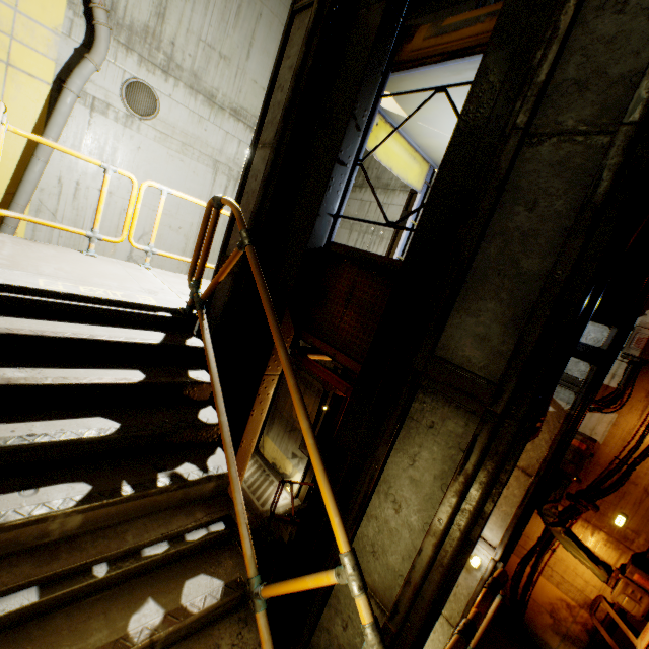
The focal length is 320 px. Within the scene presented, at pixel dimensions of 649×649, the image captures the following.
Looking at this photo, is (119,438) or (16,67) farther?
(16,67)

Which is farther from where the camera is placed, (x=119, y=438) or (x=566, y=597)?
(x=566, y=597)

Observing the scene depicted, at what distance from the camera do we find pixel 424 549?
6.29 feet

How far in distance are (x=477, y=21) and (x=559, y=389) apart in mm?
4717

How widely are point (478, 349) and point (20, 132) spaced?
556cm

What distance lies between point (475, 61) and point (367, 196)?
27.8 ft

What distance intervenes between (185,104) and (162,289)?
6.61 meters

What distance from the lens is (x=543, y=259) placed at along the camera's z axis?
67.9 inches

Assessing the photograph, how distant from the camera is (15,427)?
2240 millimetres

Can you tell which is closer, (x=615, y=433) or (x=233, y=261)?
(x=233, y=261)

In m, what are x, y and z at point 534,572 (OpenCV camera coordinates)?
(4.43, 5.22, 6.83)

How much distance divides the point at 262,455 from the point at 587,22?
47.0 ft

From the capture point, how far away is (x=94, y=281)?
3641 mm

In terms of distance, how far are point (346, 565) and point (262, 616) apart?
101 cm

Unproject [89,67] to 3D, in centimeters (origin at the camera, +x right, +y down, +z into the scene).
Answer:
(-472, -516, 652)

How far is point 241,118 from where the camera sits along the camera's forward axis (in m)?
9.27

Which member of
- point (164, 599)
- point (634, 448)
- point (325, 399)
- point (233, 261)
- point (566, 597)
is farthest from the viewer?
point (325, 399)

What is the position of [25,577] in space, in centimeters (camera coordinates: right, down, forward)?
(-171, 145, 186)

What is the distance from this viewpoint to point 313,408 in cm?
1191

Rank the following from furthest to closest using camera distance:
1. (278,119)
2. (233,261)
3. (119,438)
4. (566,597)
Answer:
(566,597)
(278,119)
(233,261)
(119,438)

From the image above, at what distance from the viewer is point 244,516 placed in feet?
8.43

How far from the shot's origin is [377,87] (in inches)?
134

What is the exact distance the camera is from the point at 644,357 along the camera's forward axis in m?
6.00
